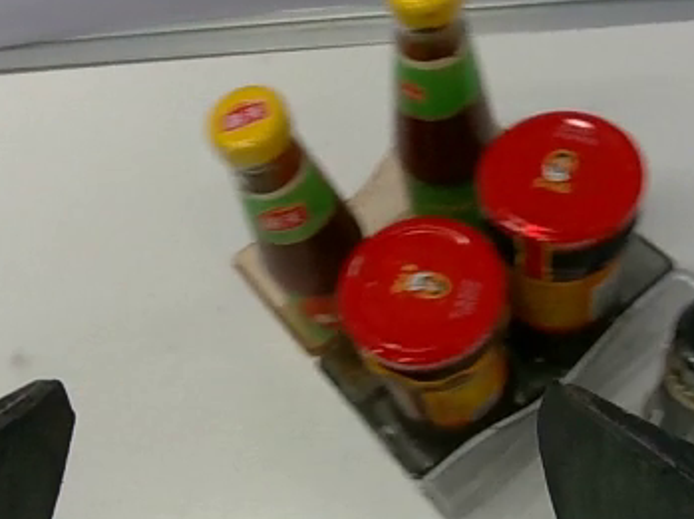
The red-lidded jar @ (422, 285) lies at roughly 30.6 cm from the camera.
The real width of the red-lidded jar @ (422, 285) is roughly 6.1 cm.
